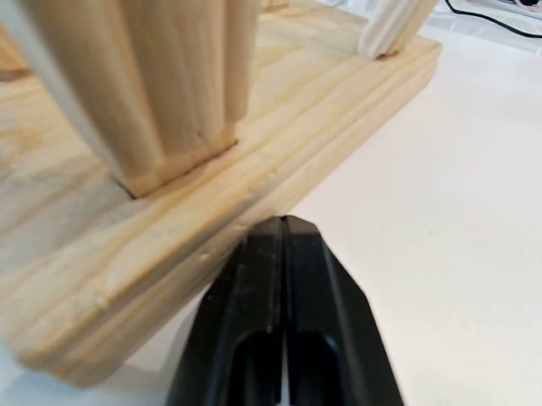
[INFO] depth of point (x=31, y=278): 6cm
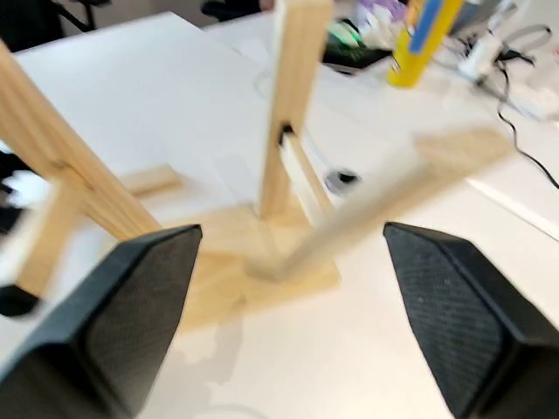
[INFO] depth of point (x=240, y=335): 27cm
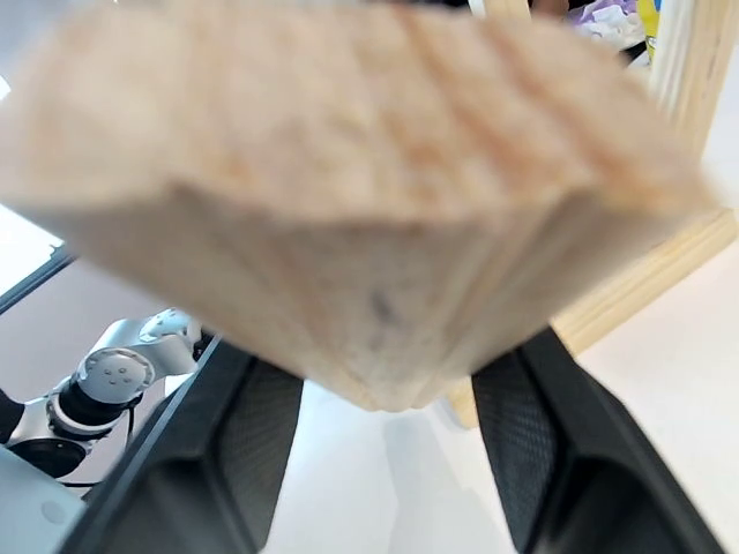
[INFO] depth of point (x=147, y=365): 33cm
